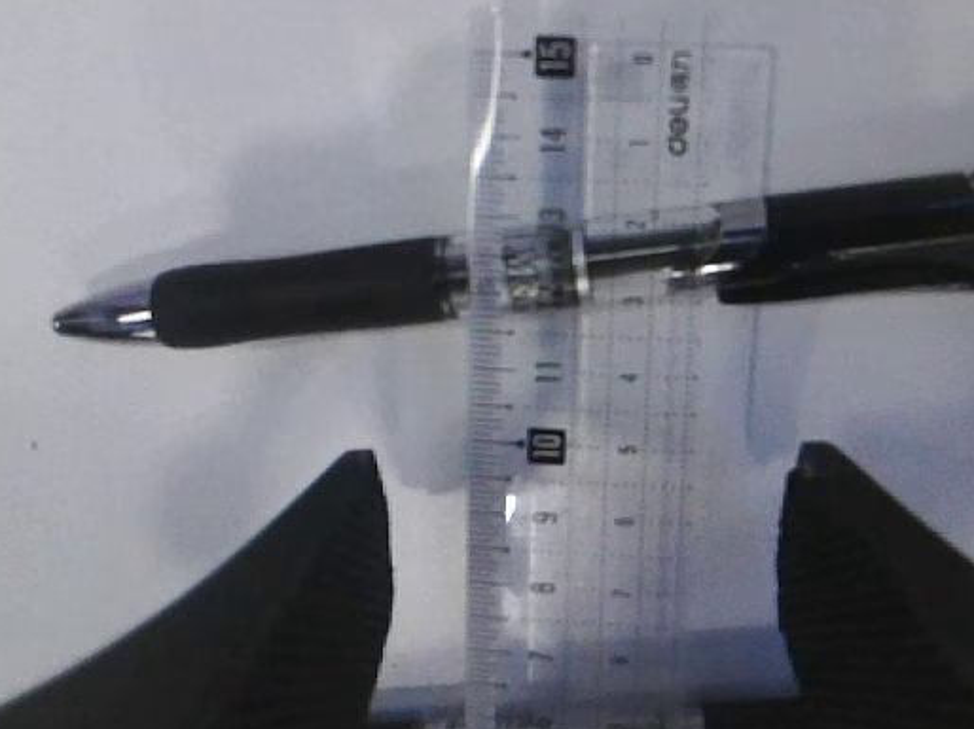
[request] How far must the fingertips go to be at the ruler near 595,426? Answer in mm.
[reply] From the end effector fingertips to the ruler near 595,426 it is 13 millimeters.
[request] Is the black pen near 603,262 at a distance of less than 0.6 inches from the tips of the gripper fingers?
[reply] nope
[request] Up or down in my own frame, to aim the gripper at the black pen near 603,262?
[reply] For pointing at the black pen near 603,262, the required vertical shift in gripper coordinates is up.
